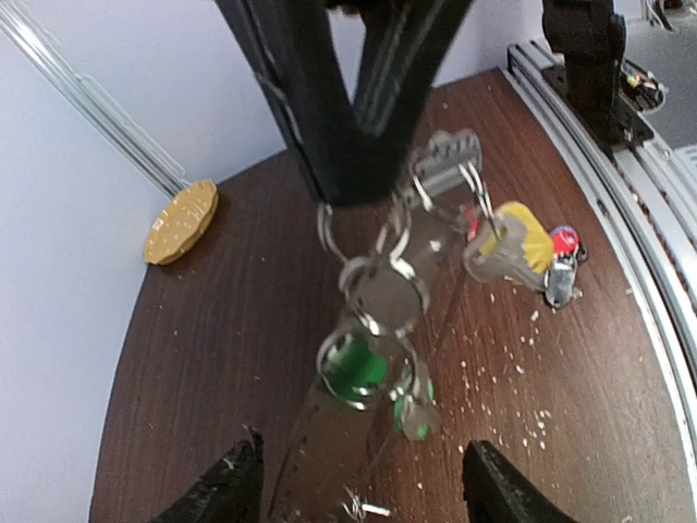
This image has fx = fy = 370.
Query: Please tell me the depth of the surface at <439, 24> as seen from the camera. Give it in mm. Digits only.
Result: 68
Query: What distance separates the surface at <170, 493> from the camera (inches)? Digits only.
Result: 13.1
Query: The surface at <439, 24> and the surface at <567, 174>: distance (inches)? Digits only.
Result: 13.0
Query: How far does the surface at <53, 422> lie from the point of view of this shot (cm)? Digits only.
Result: 37.8
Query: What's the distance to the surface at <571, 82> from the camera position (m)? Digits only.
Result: 0.342
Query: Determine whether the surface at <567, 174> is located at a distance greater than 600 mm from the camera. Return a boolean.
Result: false
